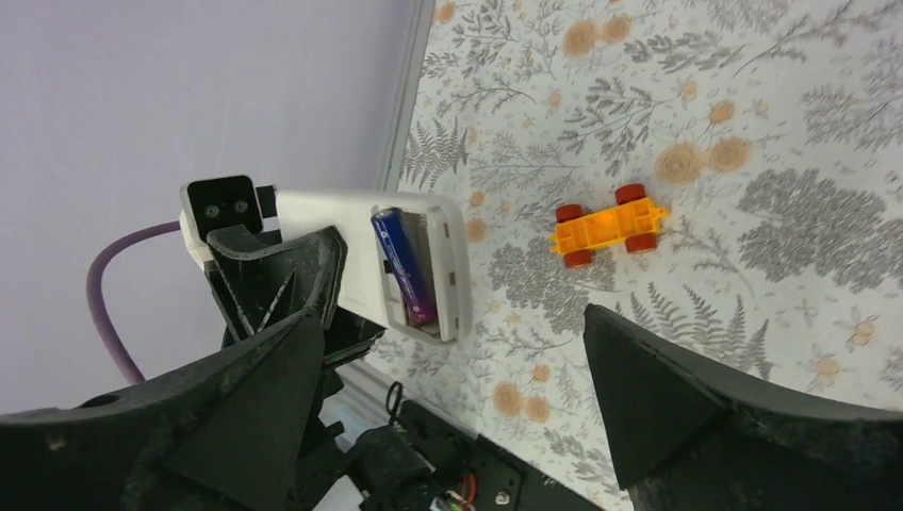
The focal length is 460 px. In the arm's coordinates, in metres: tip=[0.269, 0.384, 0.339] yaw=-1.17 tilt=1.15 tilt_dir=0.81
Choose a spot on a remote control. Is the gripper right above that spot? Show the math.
Remote control: at (351, 250)
Where the gripper would land: (463, 317)
Offset right in the image: about -0.055 m
Offset up in the image: about 0.027 m
Image right, in the arm's axes = (cos(yaw), sin(yaw)) = (cos(-1.17), sin(-1.17)) = (0.390, -0.921)
Image up, in the arm's axes = (-sin(yaw), cos(yaw)) = (0.921, 0.390)
Move = offset right * image right + offset up * image up = -0.055 * (0.390, -0.921) + 0.027 * (0.921, 0.390) = (0.003, 0.061) m
New position = tip + move = (0.269, 0.384) + (0.003, 0.061) = (0.272, 0.445) m
Length of the move = sqrt(0.003^2 + 0.061^2) = 0.061 m
Lined up (within 0.02 m)? 0.061 >= 0.02, so no
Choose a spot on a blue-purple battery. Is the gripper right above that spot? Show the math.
Blue-purple battery: at (401, 265)
Where the gripper would land: (463, 317)
Offset right in the image: about -0.019 m
Offset up in the image: about 0.018 m
Image right, in the arm's axes = (cos(yaw), sin(yaw)) = (cos(-1.17), sin(-1.17)) = (0.390, -0.921)
Image up, in the arm's axes = (-sin(yaw), cos(yaw)) = (0.921, 0.390)
Move = offset right * image right + offset up * image up = -0.019 * (0.390, -0.921) + 0.018 * (0.921, 0.390) = (0.009, 0.025) m
New position = tip + move = (0.269, 0.384) + (0.009, 0.025) = (0.278, 0.409) m
Length of the move = sqrt(0.009^2 + 0.025^2) = 0.027 m
Lined up (within 0.02 m)? 0.027 >= 0.02, so no
